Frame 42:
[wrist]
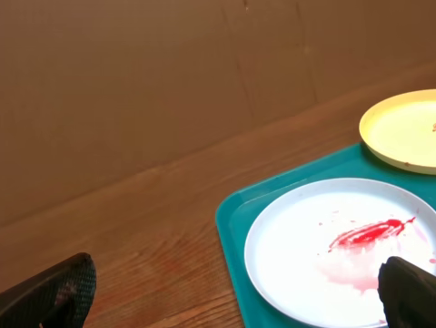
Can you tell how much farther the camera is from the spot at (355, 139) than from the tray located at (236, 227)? About 3.5 inches
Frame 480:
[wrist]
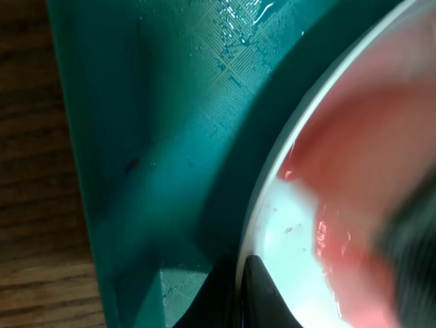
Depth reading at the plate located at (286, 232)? About 3.6 inches
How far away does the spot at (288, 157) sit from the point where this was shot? About 3.3 inches
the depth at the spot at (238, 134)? About 3.2 inches
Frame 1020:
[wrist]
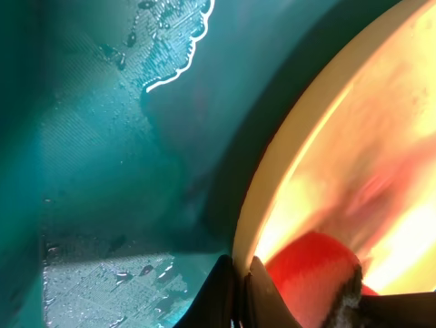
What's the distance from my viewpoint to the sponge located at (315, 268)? About 4.3 inches
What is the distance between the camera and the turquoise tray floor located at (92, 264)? About 3.4 inches
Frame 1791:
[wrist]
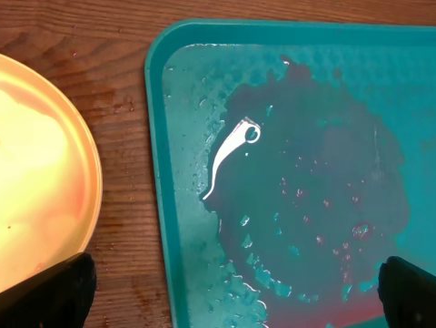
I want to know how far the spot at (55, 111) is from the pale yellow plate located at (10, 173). About 2.2 inches
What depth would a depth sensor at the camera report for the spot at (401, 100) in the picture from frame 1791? About 12.1 inches
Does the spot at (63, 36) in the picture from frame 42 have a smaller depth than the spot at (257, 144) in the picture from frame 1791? No
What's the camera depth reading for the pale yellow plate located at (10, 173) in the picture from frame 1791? About 8.8 inches
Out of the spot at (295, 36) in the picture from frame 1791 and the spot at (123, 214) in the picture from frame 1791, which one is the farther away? The spot at (295, 36) in the picture from frame 1791
